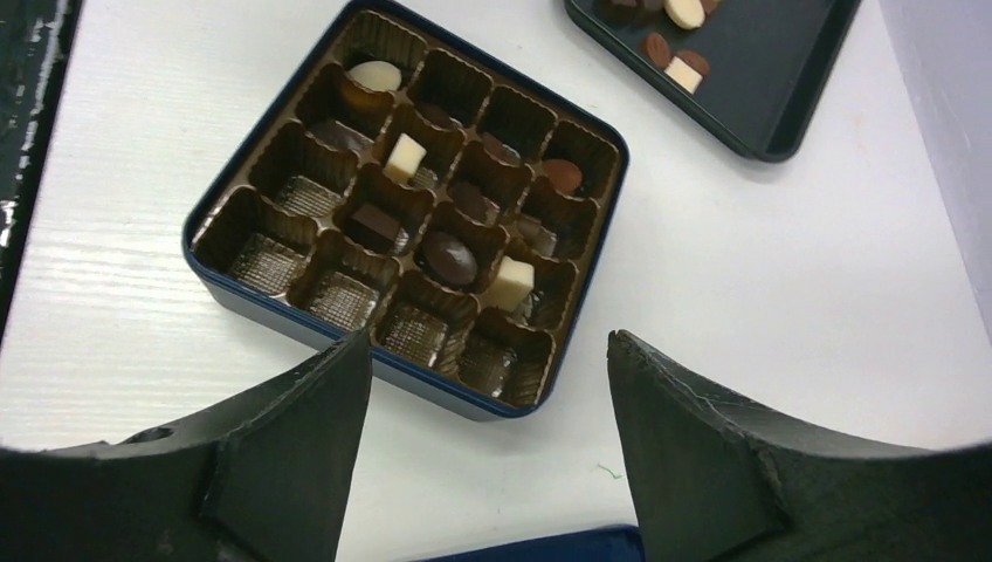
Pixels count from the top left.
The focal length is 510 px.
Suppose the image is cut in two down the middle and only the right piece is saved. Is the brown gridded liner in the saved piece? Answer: no
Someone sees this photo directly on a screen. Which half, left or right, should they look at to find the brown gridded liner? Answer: left
